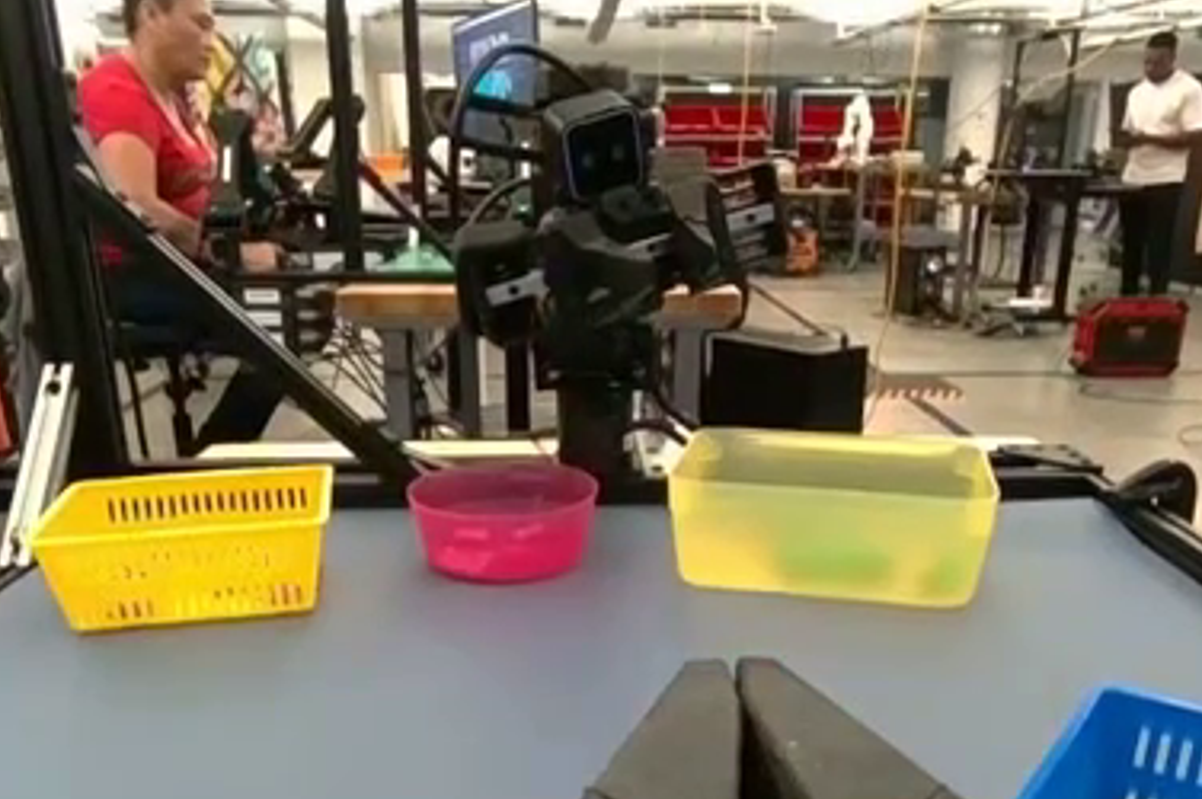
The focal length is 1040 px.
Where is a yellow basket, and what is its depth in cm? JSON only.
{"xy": [180, 548], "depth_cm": 54.2}
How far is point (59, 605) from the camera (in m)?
0.595
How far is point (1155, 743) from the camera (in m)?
0.370
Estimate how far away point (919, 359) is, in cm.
478.0
